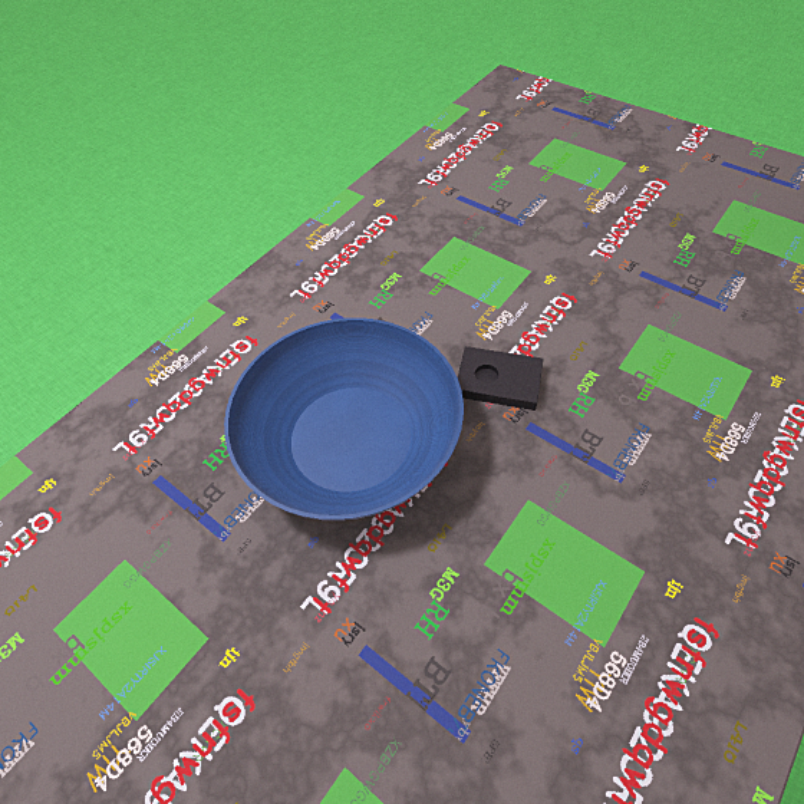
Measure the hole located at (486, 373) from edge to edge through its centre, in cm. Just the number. 2.0
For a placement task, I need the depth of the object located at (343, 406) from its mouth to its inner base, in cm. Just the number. 4.4
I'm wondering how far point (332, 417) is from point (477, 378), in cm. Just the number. 12.8
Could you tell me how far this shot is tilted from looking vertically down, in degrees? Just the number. 34
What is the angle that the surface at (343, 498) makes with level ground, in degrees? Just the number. 39
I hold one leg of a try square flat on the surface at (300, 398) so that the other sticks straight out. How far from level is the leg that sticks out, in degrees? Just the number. 52
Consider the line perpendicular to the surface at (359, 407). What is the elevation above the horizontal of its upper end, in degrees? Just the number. 90
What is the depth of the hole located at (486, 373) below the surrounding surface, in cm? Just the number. 0.6
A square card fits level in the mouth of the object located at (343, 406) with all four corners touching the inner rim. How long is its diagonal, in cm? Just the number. 17.4
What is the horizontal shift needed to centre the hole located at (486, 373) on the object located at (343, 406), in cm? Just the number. 12.6
